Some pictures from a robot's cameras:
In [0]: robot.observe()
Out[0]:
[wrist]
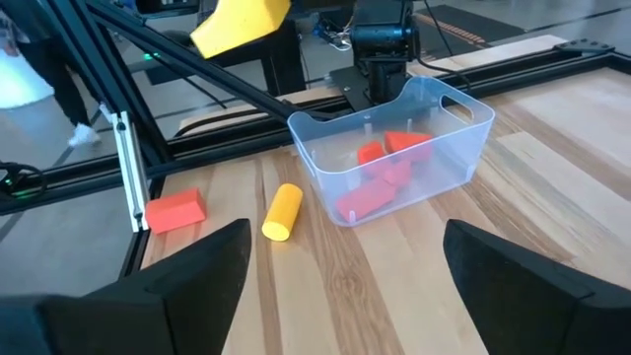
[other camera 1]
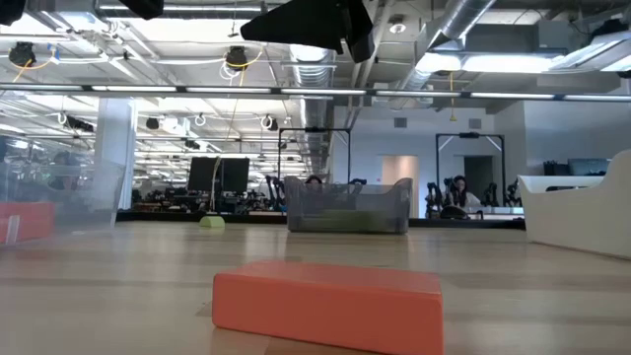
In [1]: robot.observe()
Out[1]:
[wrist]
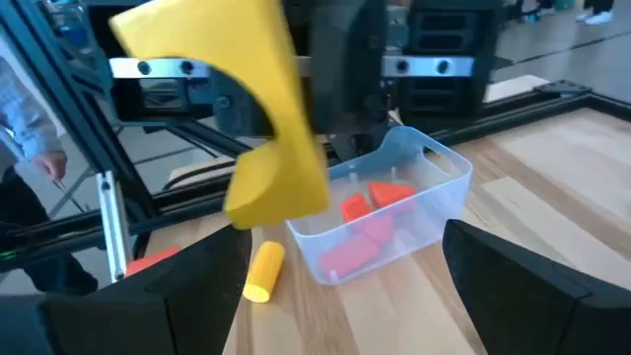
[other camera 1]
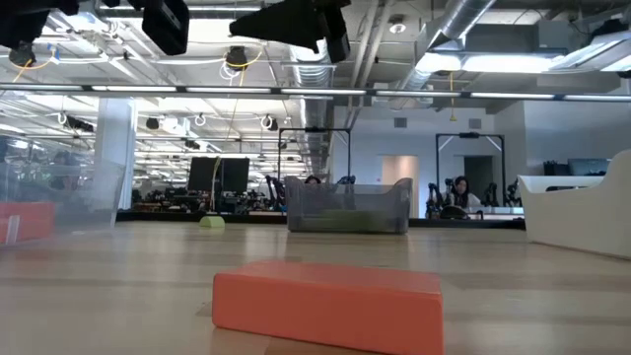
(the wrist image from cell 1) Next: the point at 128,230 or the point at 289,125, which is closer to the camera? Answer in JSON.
{"result": "point at 289,125"}
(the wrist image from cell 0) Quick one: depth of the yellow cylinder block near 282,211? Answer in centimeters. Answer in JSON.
{"result_cm": 34.1}
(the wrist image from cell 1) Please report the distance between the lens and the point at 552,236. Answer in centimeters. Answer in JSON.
{"result_cm": 33.0}
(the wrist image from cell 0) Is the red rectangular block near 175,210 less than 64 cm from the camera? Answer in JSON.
{"result": true}
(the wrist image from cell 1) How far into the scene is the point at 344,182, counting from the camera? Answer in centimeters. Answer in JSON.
{"result_cm": 45.2}
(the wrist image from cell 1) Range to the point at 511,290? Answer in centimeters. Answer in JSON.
{"result_cm": 7.3}
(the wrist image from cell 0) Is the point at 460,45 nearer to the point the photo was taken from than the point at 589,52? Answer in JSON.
{"result": false}
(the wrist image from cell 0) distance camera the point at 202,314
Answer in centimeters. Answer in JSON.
{"result_cm": 7.1}
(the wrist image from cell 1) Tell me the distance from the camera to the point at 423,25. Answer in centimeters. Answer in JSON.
{"result_cm": 14.3}
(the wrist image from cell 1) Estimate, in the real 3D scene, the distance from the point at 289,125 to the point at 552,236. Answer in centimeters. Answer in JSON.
{"result_cm": 36.1}
